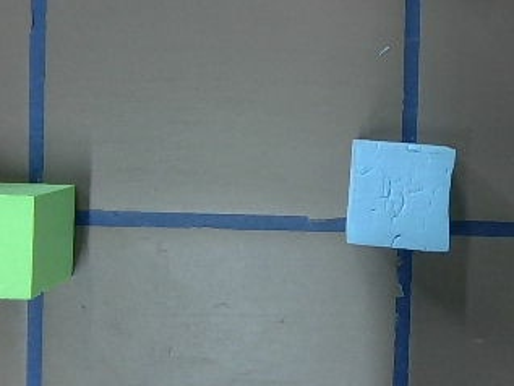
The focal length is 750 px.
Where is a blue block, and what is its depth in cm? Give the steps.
Pixel: (399, 179)
Edges: (396, 247), (404, 143)
Size in the image = sqrt((404 - 396)^2 + (247 - 143)^2) = 104 px
True size: about 5.9 cm
Distance = focal length * true size / size in the image = 750 * 5.9 / 104 = 42.5 cm
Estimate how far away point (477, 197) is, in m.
0.487
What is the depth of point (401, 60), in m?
0.484
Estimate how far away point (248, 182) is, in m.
0.486
